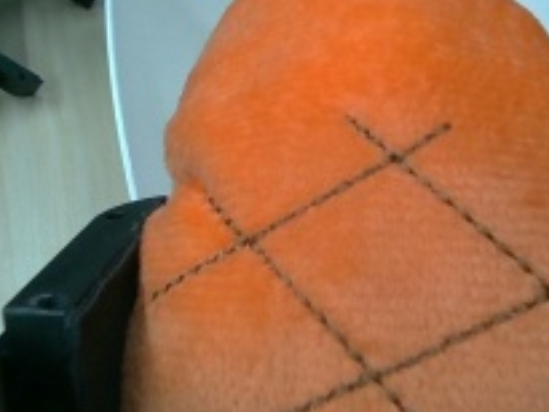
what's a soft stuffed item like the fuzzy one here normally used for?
playing or cuddling
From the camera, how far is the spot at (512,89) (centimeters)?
6.7 cm, roughly.
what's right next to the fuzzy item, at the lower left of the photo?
a black gripper finger
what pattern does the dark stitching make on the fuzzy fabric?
a crisscross diamond grid
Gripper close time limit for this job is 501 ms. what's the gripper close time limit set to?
501 ms
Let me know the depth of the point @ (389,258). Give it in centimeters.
6.2 cm.
